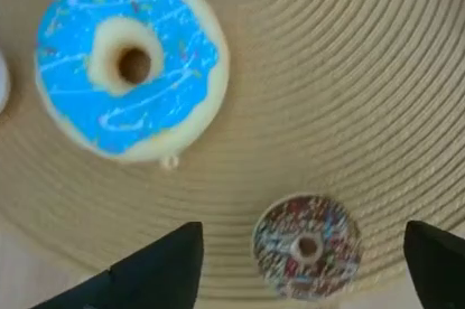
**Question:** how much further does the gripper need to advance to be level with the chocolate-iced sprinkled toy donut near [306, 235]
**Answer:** About 3.9 centimeters, forward only.

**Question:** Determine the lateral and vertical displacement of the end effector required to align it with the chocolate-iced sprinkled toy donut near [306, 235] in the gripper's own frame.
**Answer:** Move the gripper 0.1 centimeters right and 2.0 centimeters down.

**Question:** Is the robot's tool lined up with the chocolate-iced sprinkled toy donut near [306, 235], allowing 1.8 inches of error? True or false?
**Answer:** true

